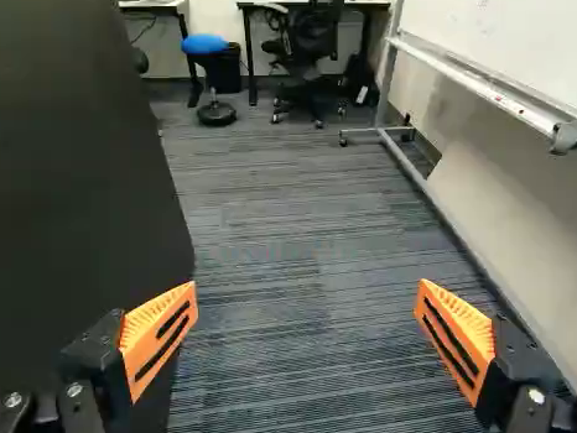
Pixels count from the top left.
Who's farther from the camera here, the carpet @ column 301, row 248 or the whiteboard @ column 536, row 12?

the carpet

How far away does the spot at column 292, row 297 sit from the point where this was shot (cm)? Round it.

116 centimetres

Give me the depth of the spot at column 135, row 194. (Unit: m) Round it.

0.74 metres

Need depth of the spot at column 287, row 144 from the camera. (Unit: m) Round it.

2.16 metres

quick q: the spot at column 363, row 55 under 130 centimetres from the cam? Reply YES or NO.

NO

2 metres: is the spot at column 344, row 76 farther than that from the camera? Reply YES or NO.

YES

